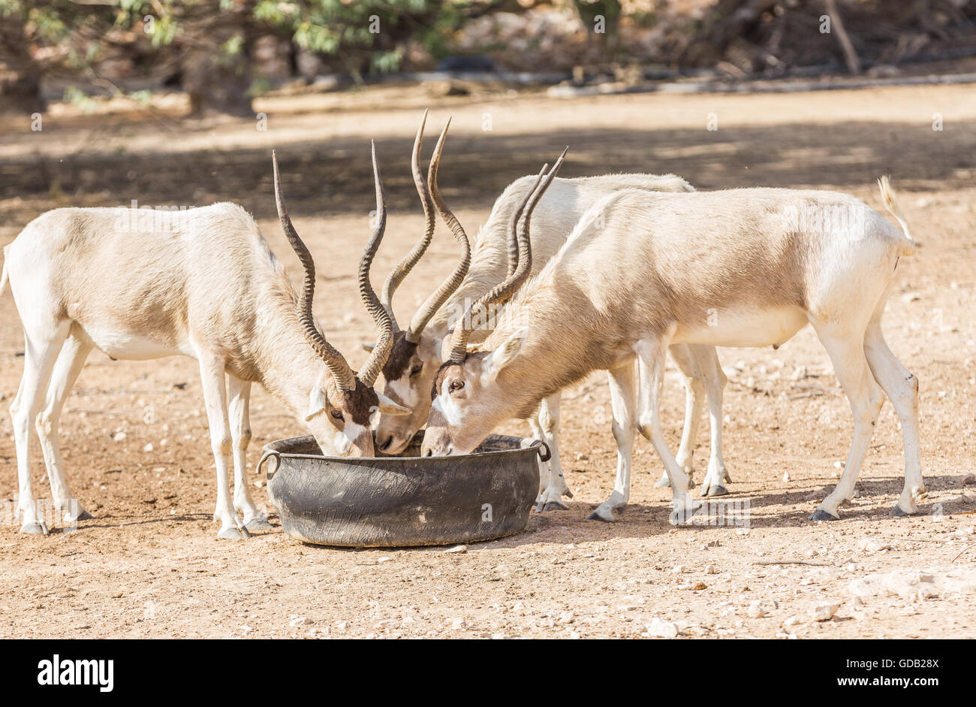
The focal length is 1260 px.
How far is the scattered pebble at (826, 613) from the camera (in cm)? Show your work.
Endpoints: (810, 614), (839, 607)
Physical size ≈ 12.7 cm
Size in pixels = sqrt((839 - 810)^2 + (614 - 607)^2) = 30 px
Depth = focal length * physical size / size in pixels = 1260 * 12.7 / 30 = 533.4 cm
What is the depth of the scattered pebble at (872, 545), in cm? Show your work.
Endpoints: (857, 544), (892, 548)
Physical size ≈ 18.0 cm
Size in pixels = sqrt((892 - 857)^2 + (548 - 544)^2) = 35 px
Depth = focal length * physical size / size in pixels = 1260 * 18.0 / 35 = 648.0 cm
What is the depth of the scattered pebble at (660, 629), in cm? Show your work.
Endpoints: (647, 627), (678, 631)
Physical size ≈ 13.0 cm
Size in pixels = sqrt((678 - 647)^2 + (631 - 627)^2) = 31 px
Depth = focal length * physical size / size in pixels = 1260 * 13.0 / 31 = 528.4 cm
